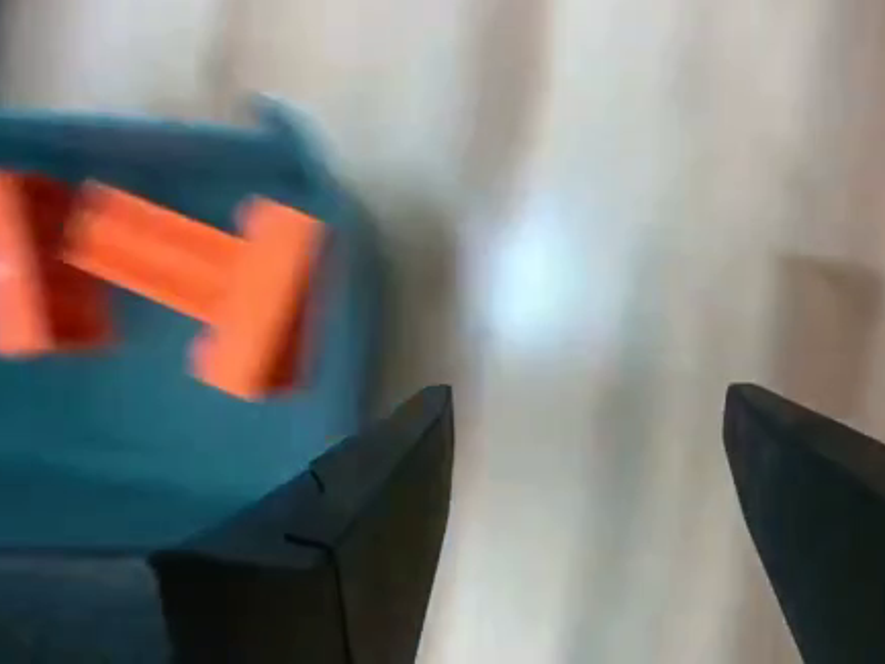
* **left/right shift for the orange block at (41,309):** left 18 cm
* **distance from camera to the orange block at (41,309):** 23 cm
